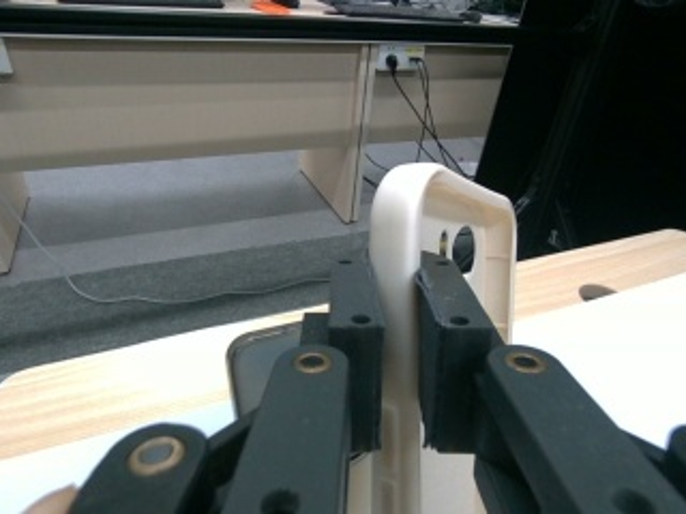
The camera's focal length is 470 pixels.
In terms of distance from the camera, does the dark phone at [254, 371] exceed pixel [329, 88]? No.
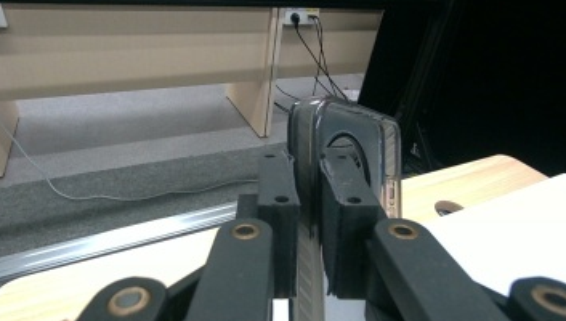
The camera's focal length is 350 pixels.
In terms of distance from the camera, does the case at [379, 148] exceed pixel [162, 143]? No.
